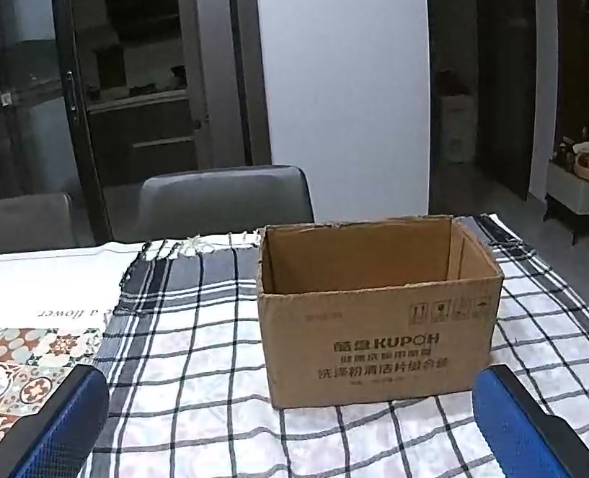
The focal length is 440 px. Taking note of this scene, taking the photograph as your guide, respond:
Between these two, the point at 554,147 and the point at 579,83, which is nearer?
the point at 579,83

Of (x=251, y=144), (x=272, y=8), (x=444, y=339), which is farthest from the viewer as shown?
(x=251, y=144)

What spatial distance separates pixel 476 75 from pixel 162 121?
2.68 metres

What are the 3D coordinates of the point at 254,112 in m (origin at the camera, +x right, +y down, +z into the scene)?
(-0.141, -0.452, 1.538)

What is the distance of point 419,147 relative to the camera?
63.30 inches

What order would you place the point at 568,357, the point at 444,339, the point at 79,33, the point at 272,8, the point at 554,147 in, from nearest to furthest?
1. the point at 444,339
2. the point at 568,357
3. the point at 272,8
4. the point at 554,147
5. the point at 79,33

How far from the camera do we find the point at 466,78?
3450 millimetres

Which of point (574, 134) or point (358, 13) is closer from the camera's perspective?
point (358, 13)

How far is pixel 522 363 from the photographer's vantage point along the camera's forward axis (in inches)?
18.79

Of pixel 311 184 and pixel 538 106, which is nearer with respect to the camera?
pixel 311 184

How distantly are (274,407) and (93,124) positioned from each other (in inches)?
140.45

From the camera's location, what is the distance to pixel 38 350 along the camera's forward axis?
56.5 cm

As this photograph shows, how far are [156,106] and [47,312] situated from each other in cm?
304.8

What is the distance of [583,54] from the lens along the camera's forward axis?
208.1cm

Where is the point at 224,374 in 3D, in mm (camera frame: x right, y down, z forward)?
(-85, 165, 516)

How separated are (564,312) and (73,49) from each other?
1.78 m

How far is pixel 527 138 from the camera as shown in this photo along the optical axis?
2.73 m

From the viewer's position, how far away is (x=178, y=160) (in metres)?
3.54

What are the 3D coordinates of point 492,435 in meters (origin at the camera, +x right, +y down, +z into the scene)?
(0.050, 0.050, 0.096)

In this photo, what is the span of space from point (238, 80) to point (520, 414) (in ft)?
5.27

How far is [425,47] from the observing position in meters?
1.44

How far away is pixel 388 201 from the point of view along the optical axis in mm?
1697

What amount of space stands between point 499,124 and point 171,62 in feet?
9.00
